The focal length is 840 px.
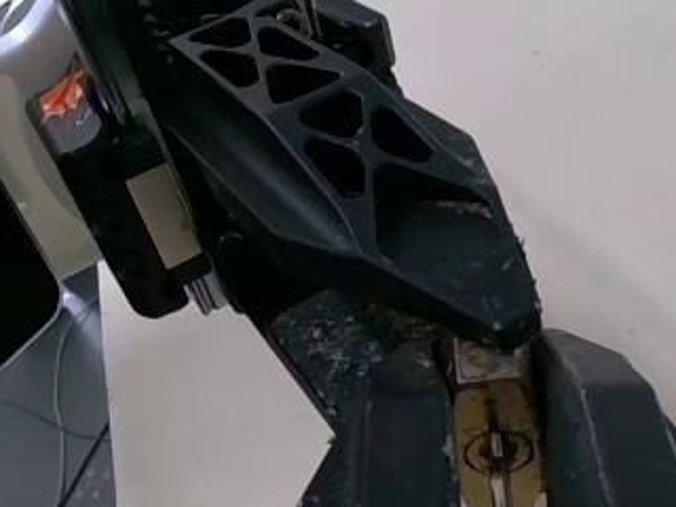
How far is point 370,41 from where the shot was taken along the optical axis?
5.63 inches

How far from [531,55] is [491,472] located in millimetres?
297

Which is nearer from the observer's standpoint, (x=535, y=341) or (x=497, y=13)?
(x=535, y=341)

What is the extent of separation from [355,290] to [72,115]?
0.068m

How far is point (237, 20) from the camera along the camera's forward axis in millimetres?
134

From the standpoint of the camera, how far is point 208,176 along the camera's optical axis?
12.1 cm

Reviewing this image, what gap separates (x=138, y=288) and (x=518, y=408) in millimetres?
85

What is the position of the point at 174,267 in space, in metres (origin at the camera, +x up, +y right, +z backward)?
(-0.003, -0.028, -0.149)

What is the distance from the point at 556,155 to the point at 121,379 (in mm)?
196

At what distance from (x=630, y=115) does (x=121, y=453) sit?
226mm

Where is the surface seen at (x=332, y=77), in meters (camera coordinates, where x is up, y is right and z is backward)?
(0.024, -0.001, -0.115)

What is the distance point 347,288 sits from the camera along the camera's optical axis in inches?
3.89

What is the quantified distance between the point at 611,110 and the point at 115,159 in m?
0.223

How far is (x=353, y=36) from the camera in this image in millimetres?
142

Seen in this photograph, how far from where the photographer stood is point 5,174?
0.157m

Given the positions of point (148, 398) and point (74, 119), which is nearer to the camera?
point (74, 119)

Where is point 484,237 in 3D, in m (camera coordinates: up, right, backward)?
(0.002, 0.017, -0.097)

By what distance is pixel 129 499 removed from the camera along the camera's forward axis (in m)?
0.296

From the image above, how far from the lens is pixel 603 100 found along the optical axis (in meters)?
0.314

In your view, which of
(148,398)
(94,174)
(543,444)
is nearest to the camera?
(543,444)

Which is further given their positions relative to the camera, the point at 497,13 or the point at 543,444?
the point at 497,13

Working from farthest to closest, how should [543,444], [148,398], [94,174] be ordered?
[148,398] → [94,174] → [543,444]

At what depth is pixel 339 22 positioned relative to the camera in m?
0.144
